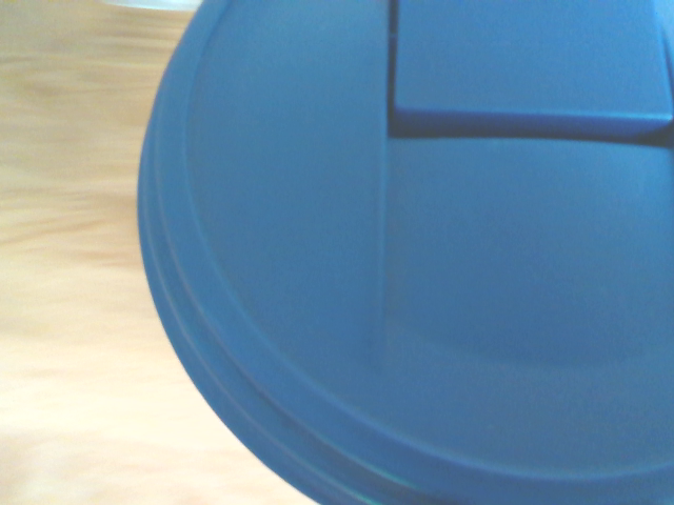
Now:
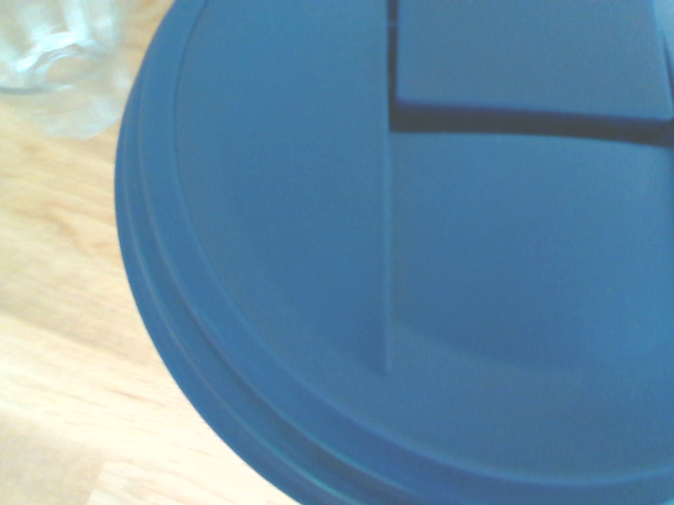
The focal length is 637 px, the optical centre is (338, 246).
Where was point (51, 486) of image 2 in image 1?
[0, 473]
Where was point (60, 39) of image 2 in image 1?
out of view
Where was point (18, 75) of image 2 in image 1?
out of view
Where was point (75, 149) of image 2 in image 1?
out of view
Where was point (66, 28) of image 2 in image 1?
out of view
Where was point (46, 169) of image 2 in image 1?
out of view
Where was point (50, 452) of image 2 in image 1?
out of view
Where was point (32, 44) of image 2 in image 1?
out of view
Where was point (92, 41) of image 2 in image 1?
out of view
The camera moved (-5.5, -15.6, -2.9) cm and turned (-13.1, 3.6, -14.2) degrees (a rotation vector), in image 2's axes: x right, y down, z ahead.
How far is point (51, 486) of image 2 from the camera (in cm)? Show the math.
Match in image 1: (0, 473)
Lens distortion: small
Corrected for the turn = (0, 473) rotated by (13.1, -3.6, 14.2) degrees = (-67, 233)
Shift in y = 233 - 486 = -253 px
Pixels from centre = 233 - 246 = -13 px
Depth = (focal length * move down - pixels from centre * move ahead) / shift = (637 * (-15.6) - (-13) * (-2.9)) / (-253) = (-9937.2 - 37.7) / (-253) = -9974.9 / (-253) = 39.4 cm
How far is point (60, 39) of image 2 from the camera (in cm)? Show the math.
Match in image 1: out of view, so can't triangulate
Estimated depth ≈ 40.7 cm
